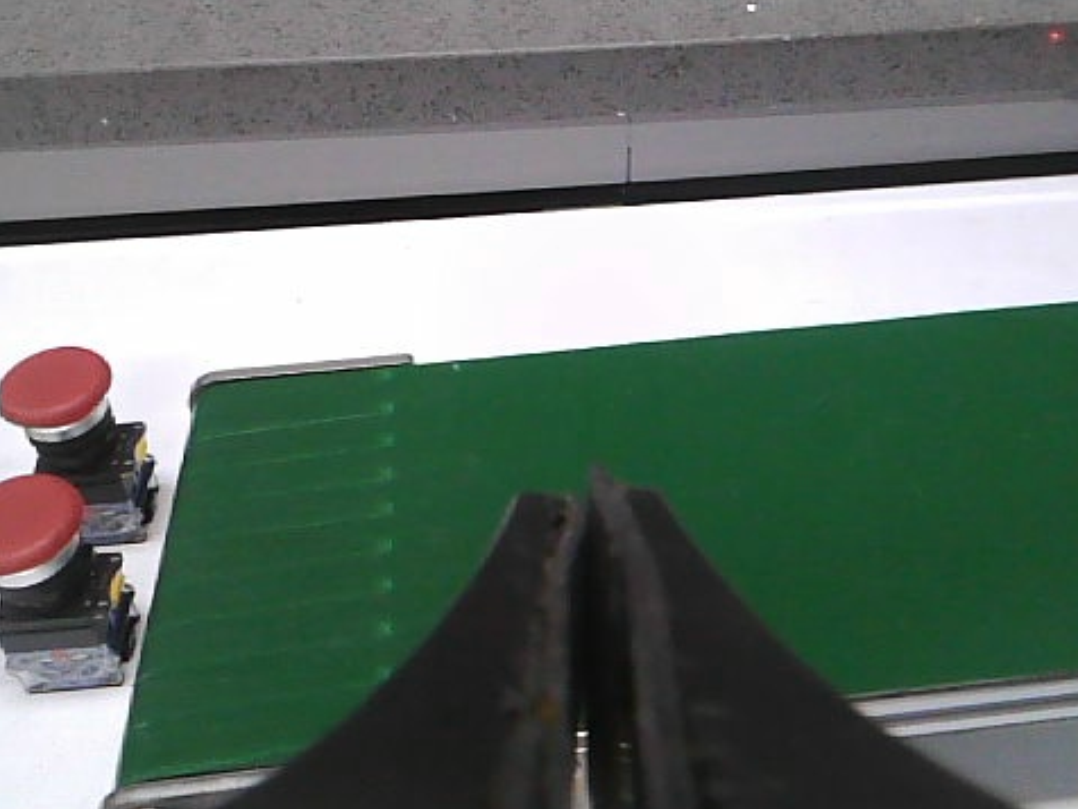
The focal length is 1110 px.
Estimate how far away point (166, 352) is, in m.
0.512
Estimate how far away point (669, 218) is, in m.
0.587
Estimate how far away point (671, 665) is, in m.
0.079
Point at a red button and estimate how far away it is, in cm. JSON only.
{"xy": [57, 386], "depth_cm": 38.9}
